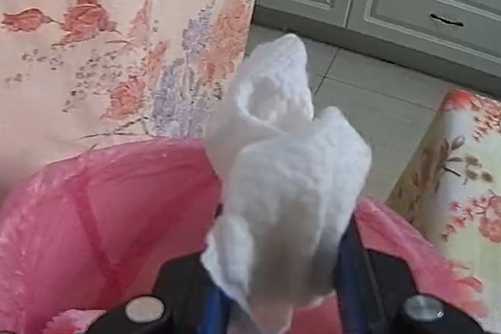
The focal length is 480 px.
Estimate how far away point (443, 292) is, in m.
0.227
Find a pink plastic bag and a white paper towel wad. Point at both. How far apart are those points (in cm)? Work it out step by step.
Pink plastic bag: at (85, 233), depth: about 28.8 cm
White paper towel wad: at (293, 174), depth: about 11.0 cm
Gap in the image plane: about 15.0 cm
Depth gap = 28.8 - 11.0 = 17.8 cm
Total distance = sqrt(gap in the image plane^2 + depth gap^2) = sqrt(15.0^2 + 17.8^2) = 23.3 cm
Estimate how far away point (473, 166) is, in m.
0.444
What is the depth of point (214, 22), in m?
0.583
